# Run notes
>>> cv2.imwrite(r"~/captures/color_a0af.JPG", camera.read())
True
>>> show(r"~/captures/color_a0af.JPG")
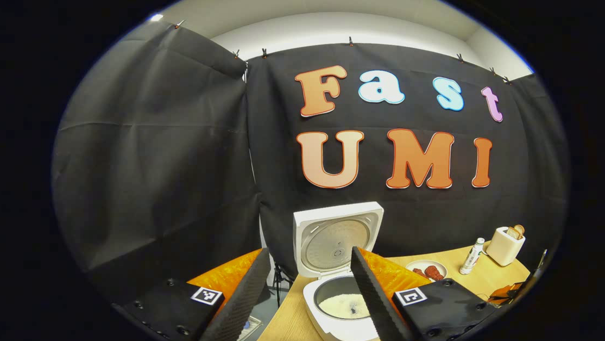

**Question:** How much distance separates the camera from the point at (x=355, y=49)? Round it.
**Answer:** 69 cm

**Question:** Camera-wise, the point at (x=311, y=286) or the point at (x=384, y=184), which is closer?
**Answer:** the point at (x=311, y=286)

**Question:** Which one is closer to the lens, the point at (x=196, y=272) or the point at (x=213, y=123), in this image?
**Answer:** the point at (x=196, y=272)

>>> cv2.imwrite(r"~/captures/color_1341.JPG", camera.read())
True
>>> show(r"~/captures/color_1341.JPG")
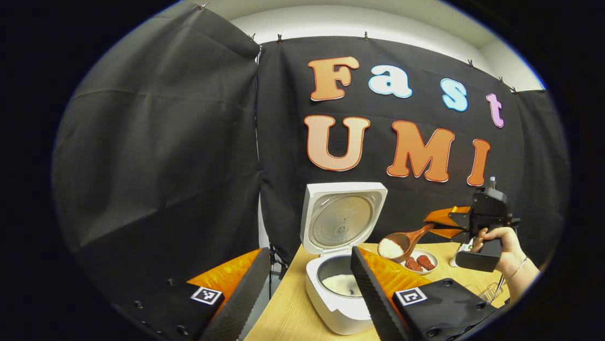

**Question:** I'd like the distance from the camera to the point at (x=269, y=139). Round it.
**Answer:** 89 cm

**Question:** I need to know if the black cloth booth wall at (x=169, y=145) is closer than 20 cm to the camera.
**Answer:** no

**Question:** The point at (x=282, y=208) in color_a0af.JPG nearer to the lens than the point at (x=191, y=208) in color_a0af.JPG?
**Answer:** no

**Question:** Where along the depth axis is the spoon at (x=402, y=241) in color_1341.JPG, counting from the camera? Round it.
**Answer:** 27 cm

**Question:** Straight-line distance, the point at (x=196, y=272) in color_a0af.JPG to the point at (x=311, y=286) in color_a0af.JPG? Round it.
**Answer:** 46 cm

